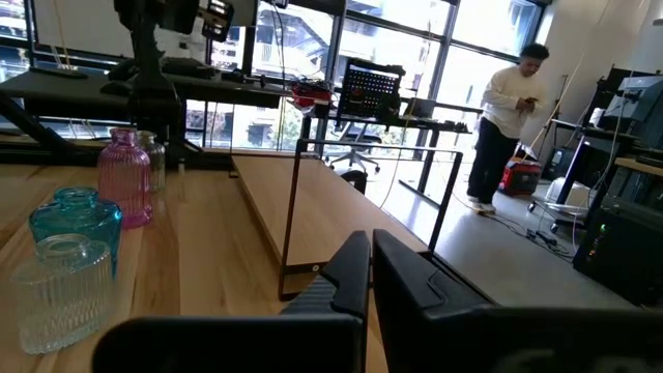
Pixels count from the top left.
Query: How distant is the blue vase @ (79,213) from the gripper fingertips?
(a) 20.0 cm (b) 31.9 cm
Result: b
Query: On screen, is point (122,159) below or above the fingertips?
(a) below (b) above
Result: b
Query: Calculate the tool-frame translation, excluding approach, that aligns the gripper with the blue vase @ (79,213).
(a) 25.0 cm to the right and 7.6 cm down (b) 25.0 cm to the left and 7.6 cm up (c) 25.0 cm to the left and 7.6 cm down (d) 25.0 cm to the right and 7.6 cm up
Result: c
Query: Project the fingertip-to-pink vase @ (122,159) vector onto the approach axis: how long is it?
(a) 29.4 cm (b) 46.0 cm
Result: a
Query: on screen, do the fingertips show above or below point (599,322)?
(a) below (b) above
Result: b
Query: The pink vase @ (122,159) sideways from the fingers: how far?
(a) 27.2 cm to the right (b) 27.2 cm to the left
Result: b
